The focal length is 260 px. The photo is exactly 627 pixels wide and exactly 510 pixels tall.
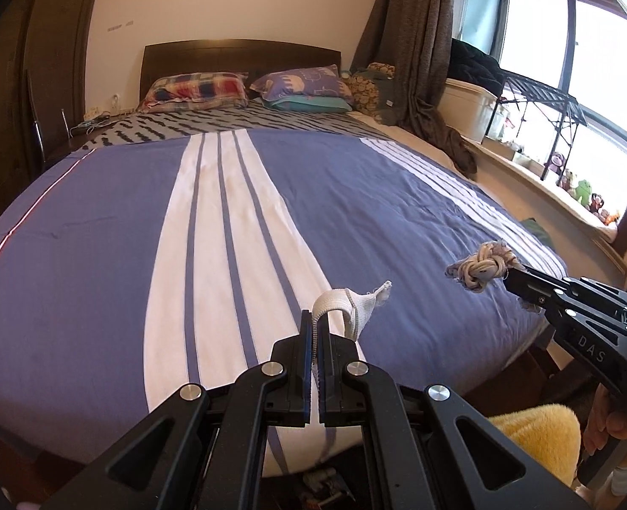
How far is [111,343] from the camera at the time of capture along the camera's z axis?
18.6 centimetres

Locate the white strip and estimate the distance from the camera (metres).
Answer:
(349, 309), 0.124 metres

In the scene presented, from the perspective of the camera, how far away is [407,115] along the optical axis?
1.366 metres

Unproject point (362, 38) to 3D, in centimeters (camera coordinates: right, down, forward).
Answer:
(39.2, -173.1, 153.7)

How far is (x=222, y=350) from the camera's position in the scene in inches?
8.31

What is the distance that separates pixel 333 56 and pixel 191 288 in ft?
6.795

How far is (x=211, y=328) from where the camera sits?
0.227 meters

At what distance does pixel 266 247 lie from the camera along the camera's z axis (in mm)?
334

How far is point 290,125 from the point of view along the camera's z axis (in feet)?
3.373

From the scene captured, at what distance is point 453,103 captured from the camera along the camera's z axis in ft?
3.807

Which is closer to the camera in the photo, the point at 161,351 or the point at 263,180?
the point at 161,351

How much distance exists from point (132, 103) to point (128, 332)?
6.522ft

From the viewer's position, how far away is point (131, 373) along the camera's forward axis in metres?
0.173

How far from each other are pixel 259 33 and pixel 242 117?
991 millimetres

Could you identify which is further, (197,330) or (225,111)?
(225,111)

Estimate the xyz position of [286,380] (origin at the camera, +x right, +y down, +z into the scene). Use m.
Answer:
(-0.008, 0.040, 0.076)

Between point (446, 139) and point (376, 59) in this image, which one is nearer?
point (446, 139)

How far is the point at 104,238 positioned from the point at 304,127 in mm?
946
